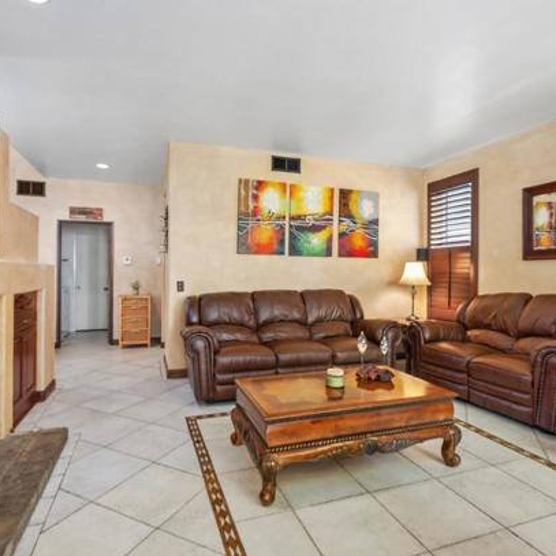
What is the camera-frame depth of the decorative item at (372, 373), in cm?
248.8
